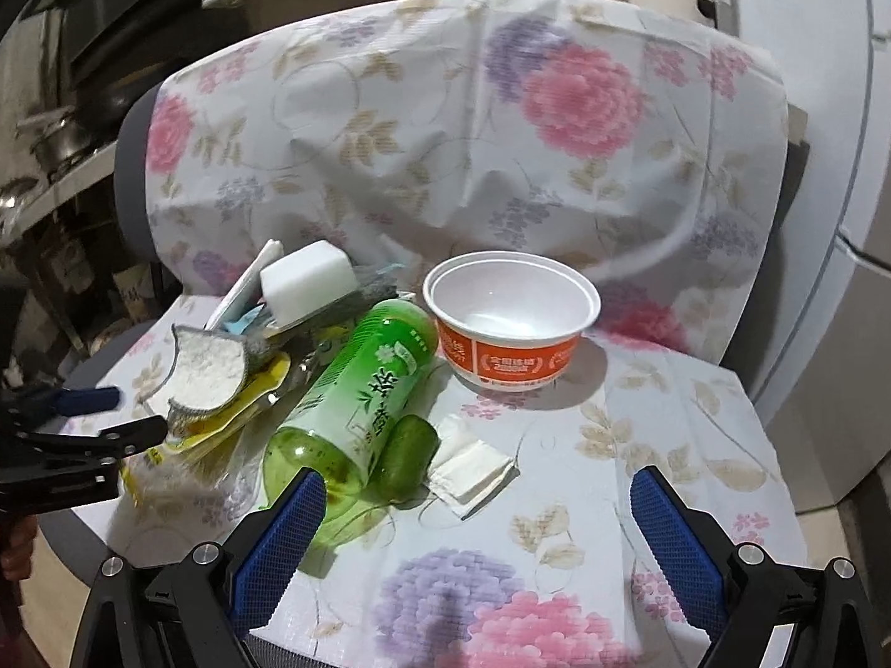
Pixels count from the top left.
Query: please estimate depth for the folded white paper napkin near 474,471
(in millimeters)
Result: Somewhere near 252 mm.
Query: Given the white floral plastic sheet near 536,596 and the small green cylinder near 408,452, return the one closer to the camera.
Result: The white floral plastic sheet sits closer.
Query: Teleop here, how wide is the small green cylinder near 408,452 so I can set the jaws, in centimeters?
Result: Roughly 3.2 cm.
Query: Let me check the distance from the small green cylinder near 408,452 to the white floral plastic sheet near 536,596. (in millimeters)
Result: 120 mm
